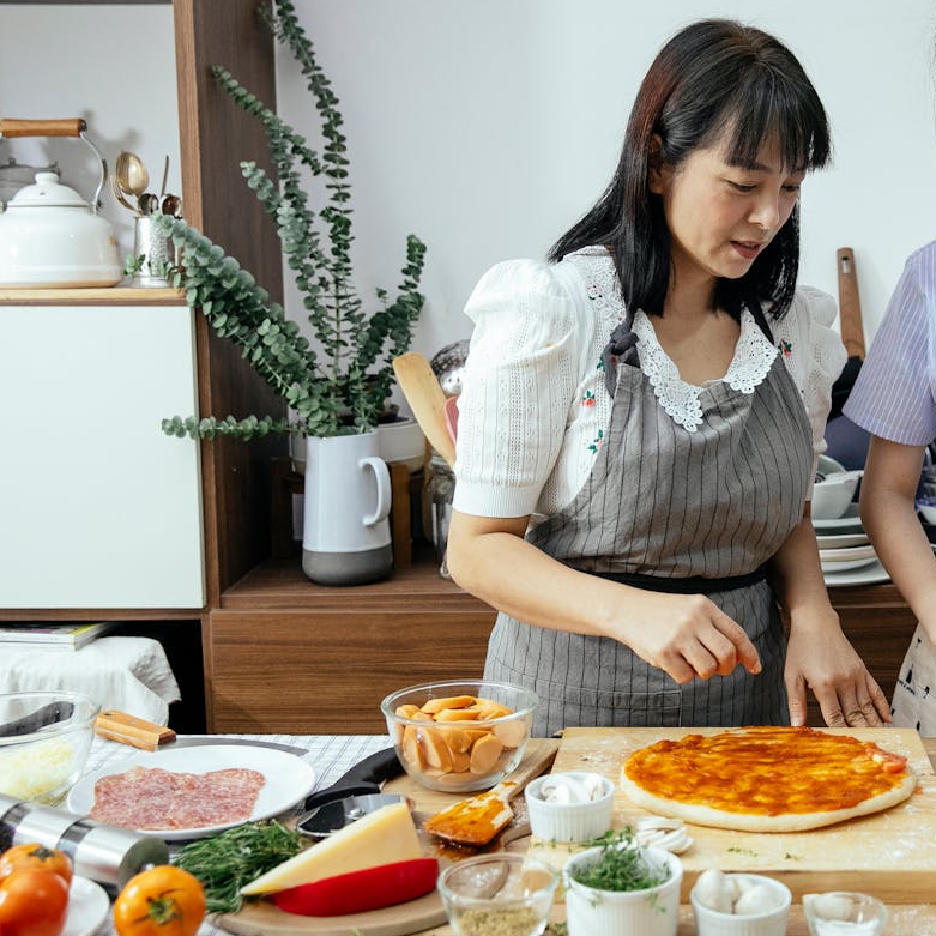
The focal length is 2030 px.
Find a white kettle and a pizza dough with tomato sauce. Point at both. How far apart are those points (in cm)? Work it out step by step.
White kettle: pixel (41, 229), depth ~ 265.3 cm
Pizza dough with tomato sauce: pixel (765, 779), depth ~ 174.2 cm
Difference across the image ~ 106.6 cm
Depth difference = 265.3 - 174.2 = 91.1 cm
Total distance = sqrt(difference across the image**2 + depth difference**2) = sqrt(106.6**2 + 91.1**2) = 140.2 cm
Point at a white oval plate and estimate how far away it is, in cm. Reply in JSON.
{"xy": [209, 760], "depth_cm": 183.3}
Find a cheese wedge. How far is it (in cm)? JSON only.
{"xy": [348, 851], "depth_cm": 157.1}
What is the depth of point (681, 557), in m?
1.98
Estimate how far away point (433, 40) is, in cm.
302.1
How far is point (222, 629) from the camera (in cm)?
271.1
